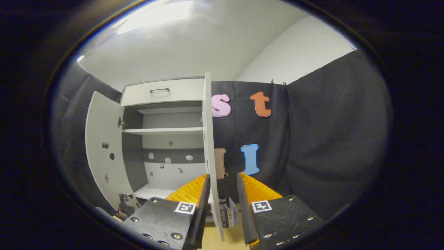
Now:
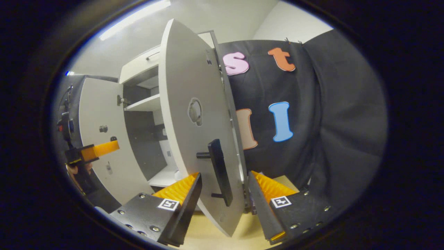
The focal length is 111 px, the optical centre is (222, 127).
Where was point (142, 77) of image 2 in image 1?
[144, 106]
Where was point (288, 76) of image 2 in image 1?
[263, 120]
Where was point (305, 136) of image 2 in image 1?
[270, 171]
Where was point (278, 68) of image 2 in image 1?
[255, 114]
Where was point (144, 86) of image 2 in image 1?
[140, 112]
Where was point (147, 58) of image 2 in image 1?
[150, 91]
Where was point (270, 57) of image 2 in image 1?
[251, 102]
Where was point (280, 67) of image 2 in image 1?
[257, 112]
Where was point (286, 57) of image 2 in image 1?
[266, 102]
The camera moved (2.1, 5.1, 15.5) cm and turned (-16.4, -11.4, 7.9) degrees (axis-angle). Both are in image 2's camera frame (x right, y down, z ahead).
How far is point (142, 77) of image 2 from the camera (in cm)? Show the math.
In image 1: (144, 106)
Lens distortion: too large to triangulate
Estimated depth ≈ 39.6 cm
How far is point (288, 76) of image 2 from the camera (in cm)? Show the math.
In image 1: (263, 120)
Lens distortion: too large to triangulate
Estimated depth ≈ 61.4 cm
